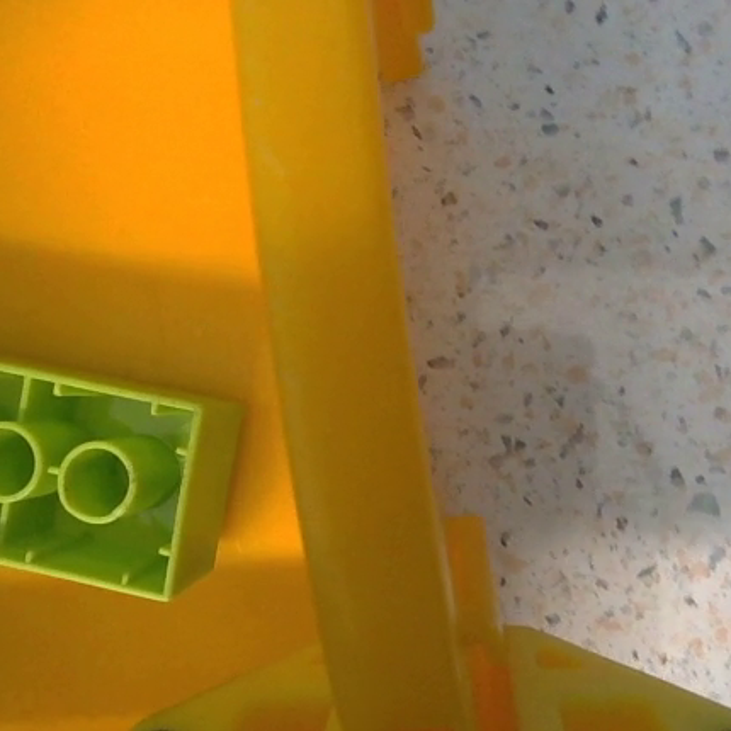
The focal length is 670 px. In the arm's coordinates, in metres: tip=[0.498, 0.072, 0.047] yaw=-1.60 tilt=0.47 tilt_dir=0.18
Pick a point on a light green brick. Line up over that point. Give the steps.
Light green brick: pixel (41, 468)
Spot straight below the gripper: (460, 602)
Error right in the picture ≈ -0.068 m
Error up in the picture ≈ 0.026 m
Picture right, in the arm's axes = (cos(yaw), sin(yaw)) = (cos(-1.60), sin(-1.60)) = (-0.029, -1.000)
Picture up, in the arm's axes = (-sin(yaw), cos(yaw)) = (1.000, -0.029)
Move = error right × picture right + error up × picture up = -0.068 × (-0.029, -1.000) + 0.026 × (1.000, -0.029) = (0.028, 0.067) m
New position = tip + move = (0.498, 0.072) + (0.028, 0.067) = (0.526, 0.139) m
Length of the move = √(0.028² + 0.067²) = 0.073 m
Lined up before moving (within 0.02 m)? 0.073 ≥ 0.02, so no
